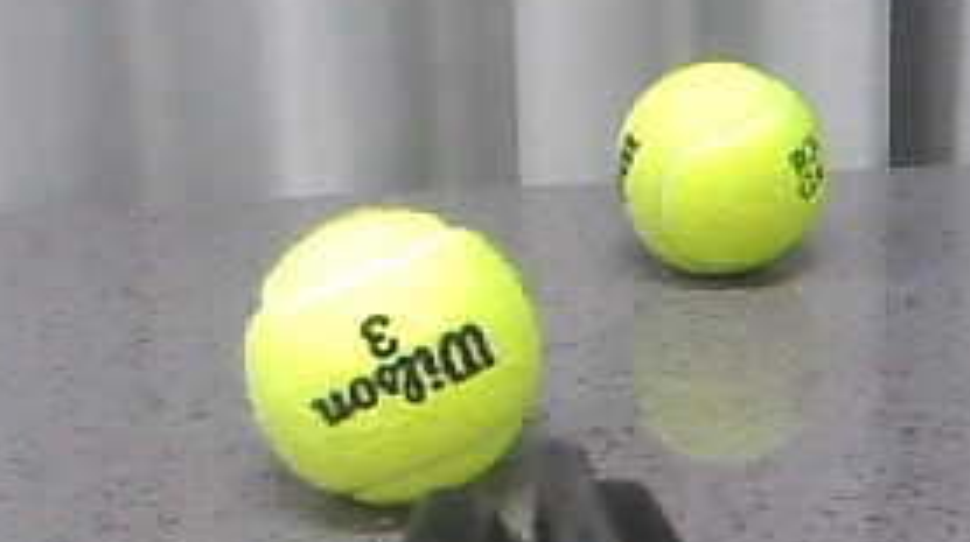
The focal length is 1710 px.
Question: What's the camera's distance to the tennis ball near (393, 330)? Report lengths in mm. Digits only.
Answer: 374

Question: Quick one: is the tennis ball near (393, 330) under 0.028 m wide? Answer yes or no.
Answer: No

